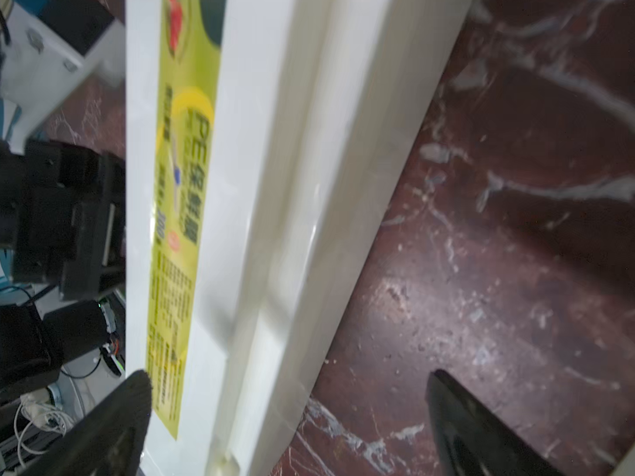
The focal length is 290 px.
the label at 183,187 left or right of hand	Left
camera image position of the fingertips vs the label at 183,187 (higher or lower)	Lower
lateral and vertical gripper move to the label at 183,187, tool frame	Left: 3.6 cm; up: 5.1 cm
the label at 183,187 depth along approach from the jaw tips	3.2 cm
